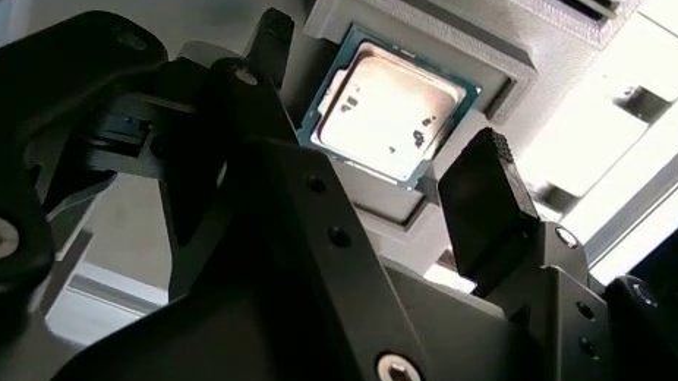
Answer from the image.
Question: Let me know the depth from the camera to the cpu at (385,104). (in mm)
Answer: Maybe 151 millimeters.

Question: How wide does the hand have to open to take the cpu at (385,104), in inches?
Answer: Probably around 1.4 inches.

